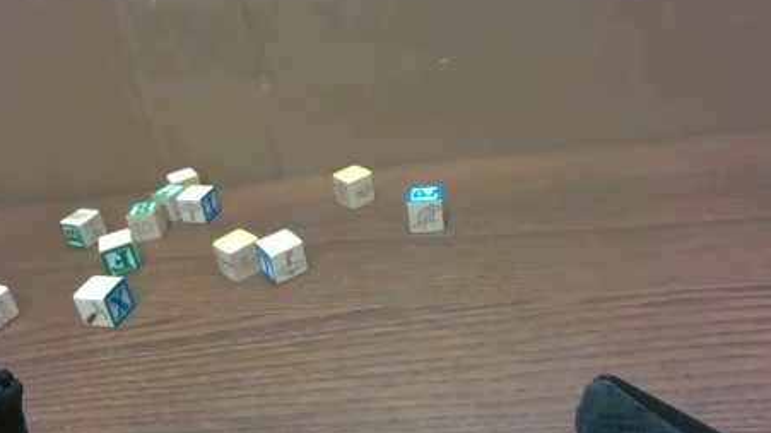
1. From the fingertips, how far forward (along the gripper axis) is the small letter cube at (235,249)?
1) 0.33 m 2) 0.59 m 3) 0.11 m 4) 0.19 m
1
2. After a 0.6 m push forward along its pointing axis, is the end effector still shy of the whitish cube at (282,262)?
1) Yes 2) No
2
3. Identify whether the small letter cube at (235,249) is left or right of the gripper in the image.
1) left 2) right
1
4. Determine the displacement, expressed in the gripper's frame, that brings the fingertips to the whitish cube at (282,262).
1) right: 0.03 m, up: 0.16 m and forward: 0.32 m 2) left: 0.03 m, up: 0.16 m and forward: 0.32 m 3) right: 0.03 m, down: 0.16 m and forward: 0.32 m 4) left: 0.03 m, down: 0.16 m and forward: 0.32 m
4
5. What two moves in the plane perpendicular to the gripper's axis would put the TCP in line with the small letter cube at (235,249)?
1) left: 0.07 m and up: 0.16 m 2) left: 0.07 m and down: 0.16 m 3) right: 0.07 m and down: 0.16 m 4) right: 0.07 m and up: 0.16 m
2
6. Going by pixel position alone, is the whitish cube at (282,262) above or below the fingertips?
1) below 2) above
2
